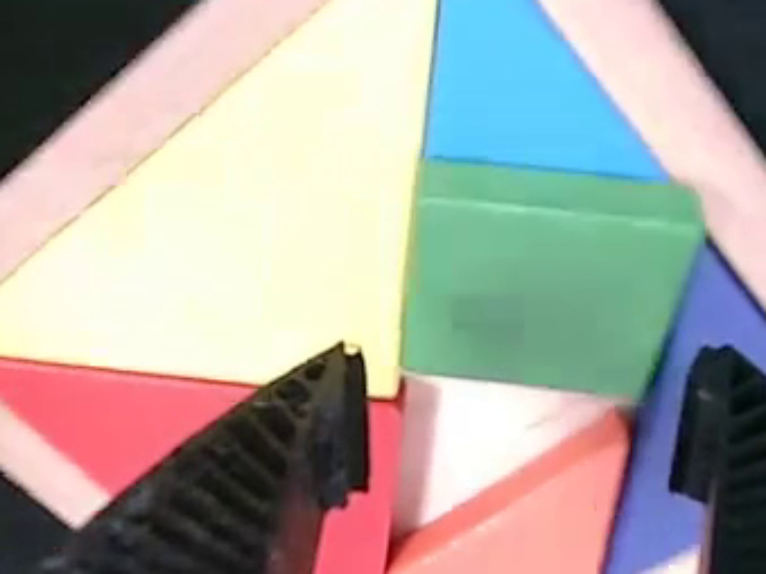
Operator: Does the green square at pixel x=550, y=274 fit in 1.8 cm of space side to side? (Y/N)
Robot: N
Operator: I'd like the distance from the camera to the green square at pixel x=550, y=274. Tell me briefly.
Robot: In this image, the depth of the green square at pixel x=550, y=274 is roughly 14.3 cm.
